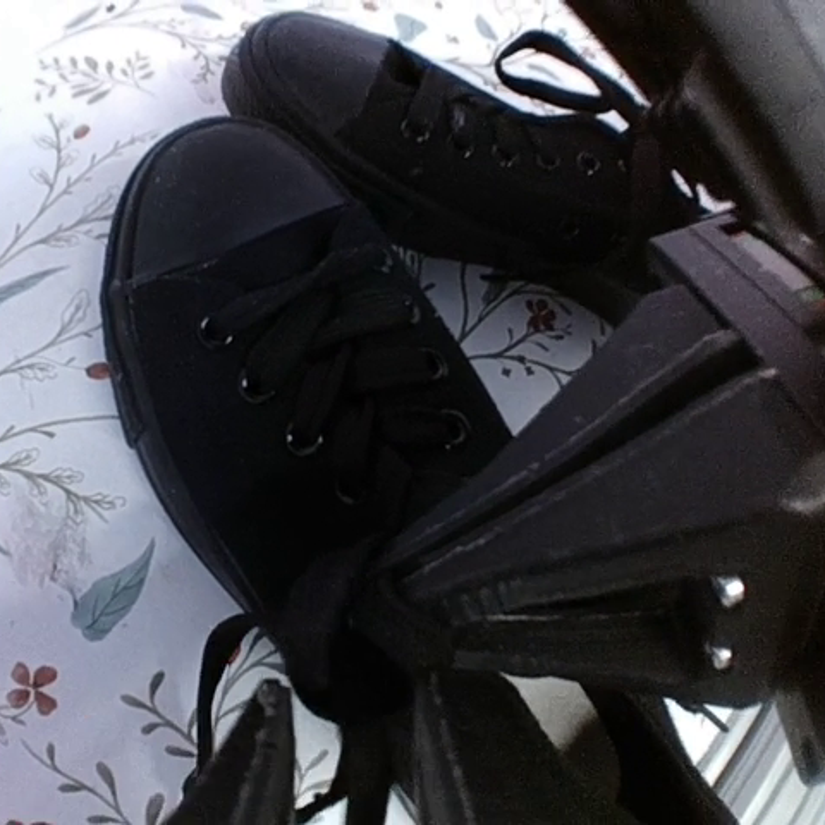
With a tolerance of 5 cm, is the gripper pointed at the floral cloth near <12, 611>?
no
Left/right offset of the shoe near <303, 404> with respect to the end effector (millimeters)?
left by 12 mm
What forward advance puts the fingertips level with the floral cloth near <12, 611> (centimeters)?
around 3.1 cm
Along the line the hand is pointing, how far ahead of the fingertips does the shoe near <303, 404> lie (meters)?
around 0.055 m
